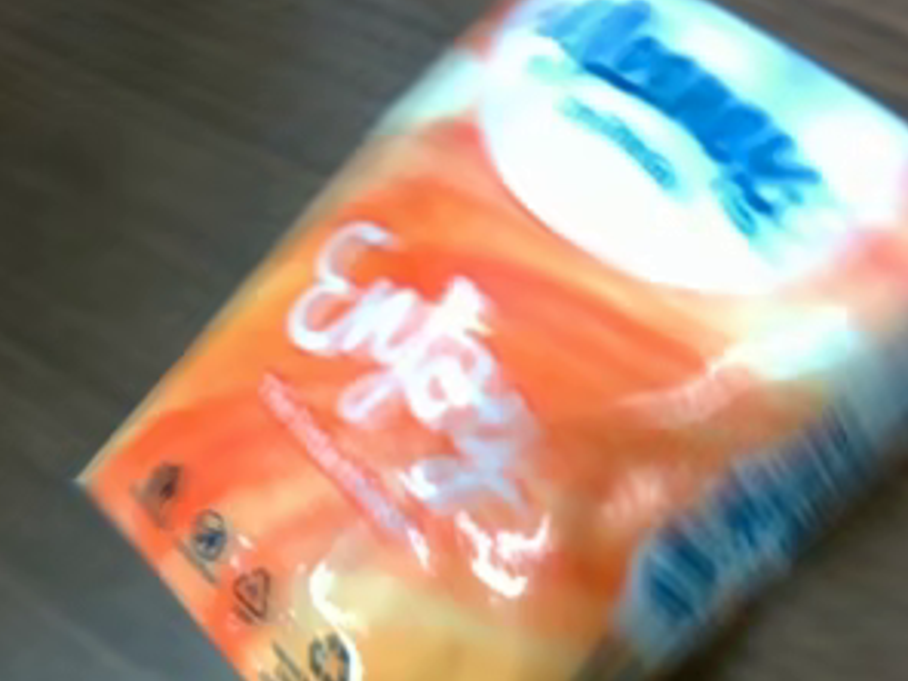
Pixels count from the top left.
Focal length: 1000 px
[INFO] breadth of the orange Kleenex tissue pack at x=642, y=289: 70 mm
